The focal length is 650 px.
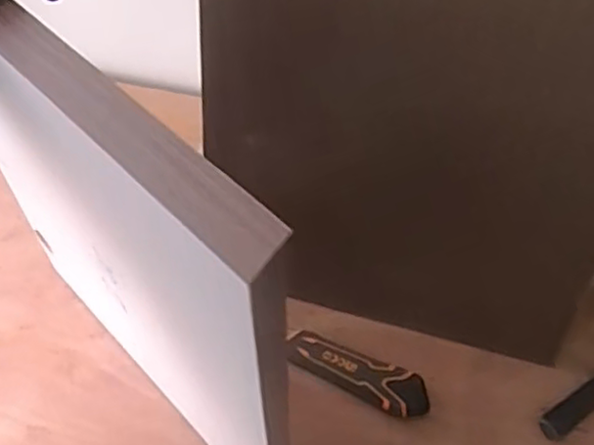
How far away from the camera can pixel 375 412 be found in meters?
0.70

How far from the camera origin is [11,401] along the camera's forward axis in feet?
2.30

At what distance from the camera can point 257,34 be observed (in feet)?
1.92

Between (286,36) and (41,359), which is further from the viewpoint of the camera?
(41,359)

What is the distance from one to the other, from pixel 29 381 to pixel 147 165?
50.8 cm

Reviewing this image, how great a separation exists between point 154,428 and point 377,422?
229mm

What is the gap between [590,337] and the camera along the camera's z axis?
0.73m

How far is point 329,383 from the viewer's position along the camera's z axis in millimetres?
710

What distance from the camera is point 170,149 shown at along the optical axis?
0.975ft

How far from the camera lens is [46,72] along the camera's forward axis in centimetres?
33.0

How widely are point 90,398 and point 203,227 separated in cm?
49.7

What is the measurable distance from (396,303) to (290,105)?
25.8 centimetres

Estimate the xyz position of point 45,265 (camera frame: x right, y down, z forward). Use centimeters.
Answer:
(-30.7, 5.1, 78.9)

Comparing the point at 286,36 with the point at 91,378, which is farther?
the point at 91,378

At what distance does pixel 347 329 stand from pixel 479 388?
0.15 m

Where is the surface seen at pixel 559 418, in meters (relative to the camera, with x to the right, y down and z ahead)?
(0.259, 0.191, 0.686)

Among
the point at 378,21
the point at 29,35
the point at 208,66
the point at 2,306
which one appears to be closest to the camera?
the point at 29,35

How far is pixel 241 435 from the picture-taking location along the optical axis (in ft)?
2.70

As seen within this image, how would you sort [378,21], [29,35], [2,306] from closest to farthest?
1. [29,35]
2. [378,21]
3. [2,306]

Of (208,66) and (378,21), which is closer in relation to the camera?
(378,21)

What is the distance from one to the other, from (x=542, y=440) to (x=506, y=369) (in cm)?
7.6

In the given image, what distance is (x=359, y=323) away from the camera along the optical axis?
75.3 cm

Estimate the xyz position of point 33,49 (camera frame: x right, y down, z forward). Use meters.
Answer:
(-0.141, -0.093, 0.335)
